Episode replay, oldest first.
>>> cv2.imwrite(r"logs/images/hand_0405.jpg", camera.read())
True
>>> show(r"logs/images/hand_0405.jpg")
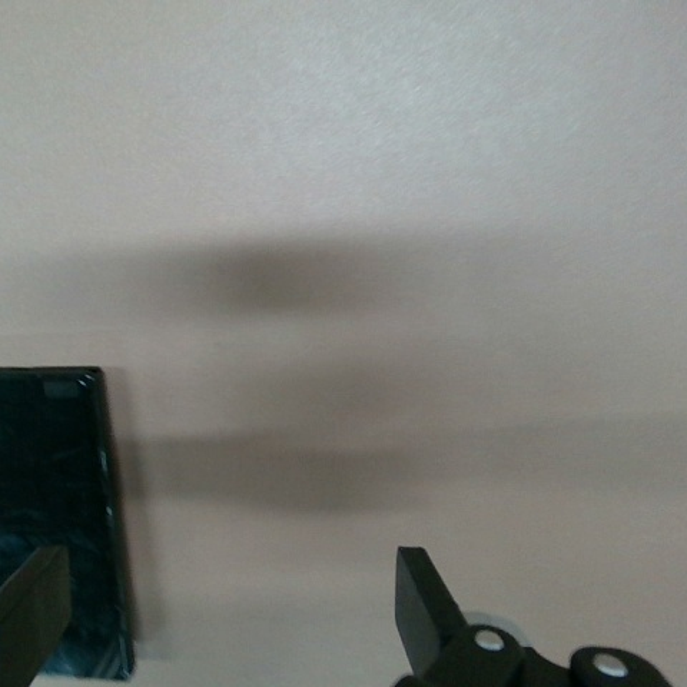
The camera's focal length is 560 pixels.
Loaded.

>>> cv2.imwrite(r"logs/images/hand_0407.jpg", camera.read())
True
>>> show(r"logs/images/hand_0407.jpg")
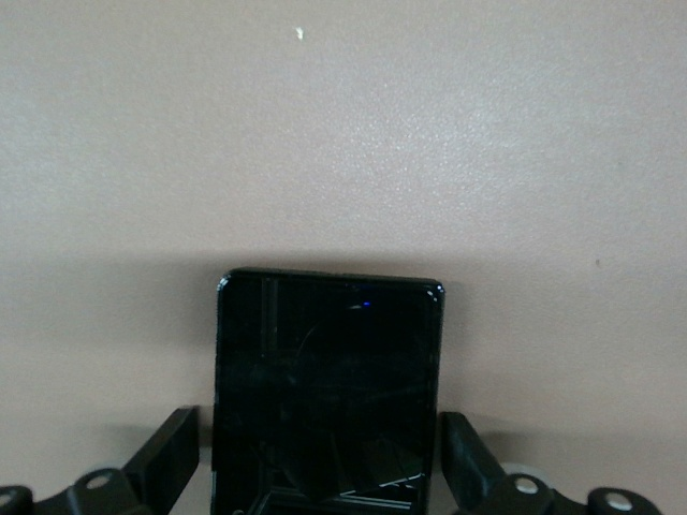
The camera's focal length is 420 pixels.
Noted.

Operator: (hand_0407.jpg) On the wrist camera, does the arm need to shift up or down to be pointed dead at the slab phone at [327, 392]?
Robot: up
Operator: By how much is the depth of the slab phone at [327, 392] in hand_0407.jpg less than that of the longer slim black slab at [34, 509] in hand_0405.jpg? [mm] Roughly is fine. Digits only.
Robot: 118
